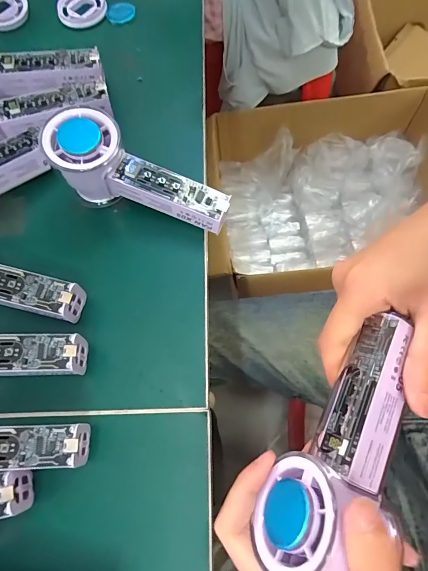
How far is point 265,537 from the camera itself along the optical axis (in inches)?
7.48

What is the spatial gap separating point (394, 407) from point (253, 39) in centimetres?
76.9

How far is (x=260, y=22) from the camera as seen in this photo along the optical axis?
2.297 ft

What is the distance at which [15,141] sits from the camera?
1.007ft

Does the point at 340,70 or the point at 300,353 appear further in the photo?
the point at 340,70

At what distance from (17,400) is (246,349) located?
0.300 meters

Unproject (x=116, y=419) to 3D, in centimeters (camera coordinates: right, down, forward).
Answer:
(-7.0, 9.6, 26.1)

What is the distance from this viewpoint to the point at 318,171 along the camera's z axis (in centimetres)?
92.2

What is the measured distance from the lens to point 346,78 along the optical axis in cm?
97.1

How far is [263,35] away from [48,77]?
55.0cm

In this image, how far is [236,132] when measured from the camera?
2.938 ft

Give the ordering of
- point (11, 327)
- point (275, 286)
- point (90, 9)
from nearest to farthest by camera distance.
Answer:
point (11, 327), point (90, 9), point (275, 286)

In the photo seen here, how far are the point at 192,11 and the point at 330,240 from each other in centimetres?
57.7

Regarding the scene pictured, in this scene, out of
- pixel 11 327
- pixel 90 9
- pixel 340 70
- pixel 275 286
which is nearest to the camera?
pixel 11 327

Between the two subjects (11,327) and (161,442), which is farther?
(11,327)

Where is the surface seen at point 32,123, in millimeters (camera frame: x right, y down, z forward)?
(-156, -139, 318)

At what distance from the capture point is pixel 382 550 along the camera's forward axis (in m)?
0.154

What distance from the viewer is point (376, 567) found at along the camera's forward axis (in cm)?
15.2

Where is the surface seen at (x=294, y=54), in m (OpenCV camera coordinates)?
(0.170, -0.484, 0.765)

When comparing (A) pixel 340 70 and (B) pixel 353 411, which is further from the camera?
(A) pixel 340 70

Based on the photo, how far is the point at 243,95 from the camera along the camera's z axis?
0.867 m

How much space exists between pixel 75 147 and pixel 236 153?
74.7cm

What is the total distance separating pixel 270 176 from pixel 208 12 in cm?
36.6
